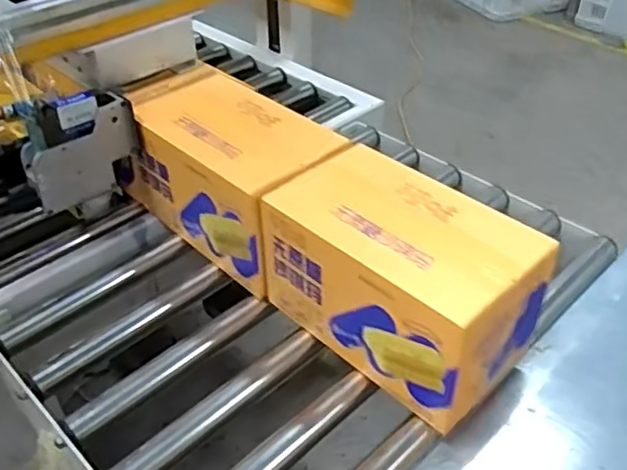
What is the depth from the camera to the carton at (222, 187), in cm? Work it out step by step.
Opposite edges: (197, 61), (262, 298)
Actual size parallel to the image plane ≈ 27.0 cm
Apparent size = √((262 - 197)² + (298 - 61)²) = 246 px
Focal length ≈ 640 px
Distance from the camera = focal length · actual size / apparent size = 640 · 27.0 / 246 = 70.2 cm
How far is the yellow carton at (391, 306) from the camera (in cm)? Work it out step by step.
Opposite edges: (272, 190), (509, 372)
Actual size parallel to the image plane ≈ 27.5 cm
Apparent size = √((509 - 272)² + (372 - 190)²) = 299 px
Distance from the camera = focal length · actual size / apparent size = 640 · 27.5 / 299 = 58.9 cm
